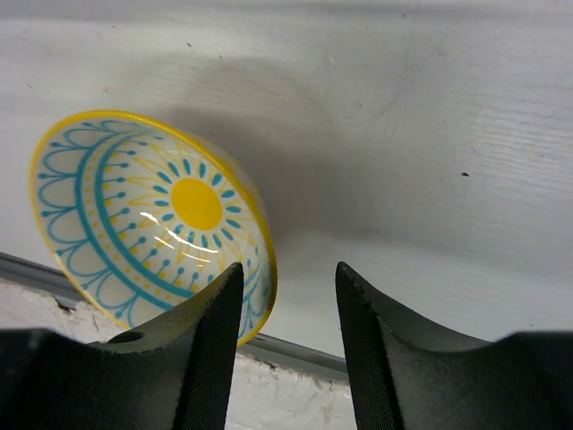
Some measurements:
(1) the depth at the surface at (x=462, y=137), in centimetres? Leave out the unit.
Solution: 13.9
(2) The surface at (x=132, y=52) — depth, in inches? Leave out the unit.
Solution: 6.6
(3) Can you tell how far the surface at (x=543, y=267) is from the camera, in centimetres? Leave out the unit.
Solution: 15.3
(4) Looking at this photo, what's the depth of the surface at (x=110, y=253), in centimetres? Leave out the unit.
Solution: 18.5
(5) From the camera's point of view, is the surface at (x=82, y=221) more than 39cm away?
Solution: No
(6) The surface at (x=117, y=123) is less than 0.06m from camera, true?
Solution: No
